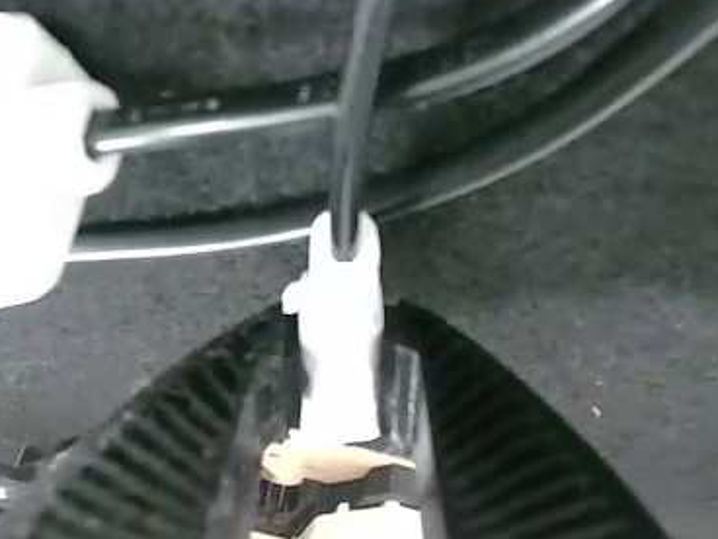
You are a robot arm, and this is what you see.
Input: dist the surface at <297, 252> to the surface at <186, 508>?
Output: 1.7 inches
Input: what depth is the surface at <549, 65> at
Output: 3.5 inches
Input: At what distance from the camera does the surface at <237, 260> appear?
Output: 5.2 inches
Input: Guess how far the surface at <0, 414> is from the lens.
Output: 8.1 inches
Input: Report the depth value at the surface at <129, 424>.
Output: 4.1 inches
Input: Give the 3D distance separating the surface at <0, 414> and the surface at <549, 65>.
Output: 6.4 inches
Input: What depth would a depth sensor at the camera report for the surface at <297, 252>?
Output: 5.0 inches
